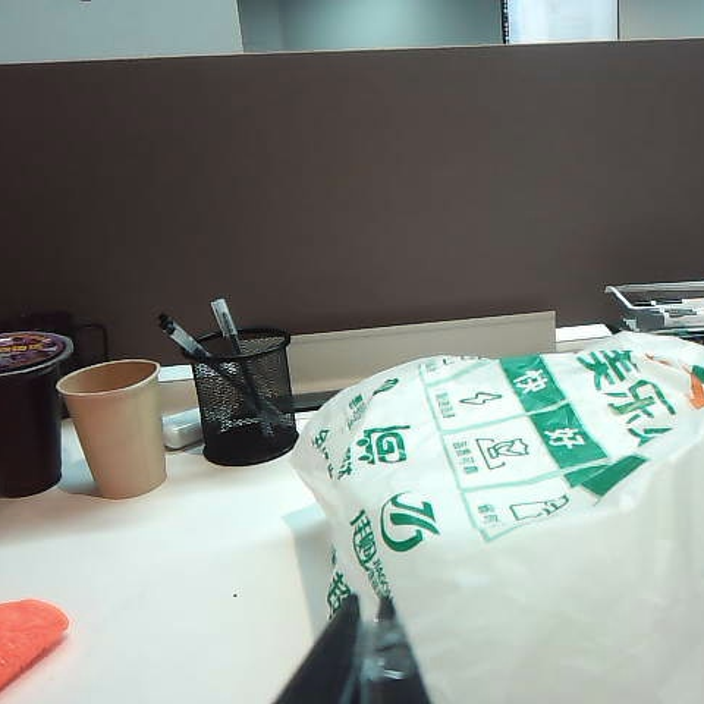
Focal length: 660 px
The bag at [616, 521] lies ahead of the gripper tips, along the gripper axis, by 3.9 inches.
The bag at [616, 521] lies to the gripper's right.
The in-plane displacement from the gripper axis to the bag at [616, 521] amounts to 2.7 inches to the right and 2.8 inches down.
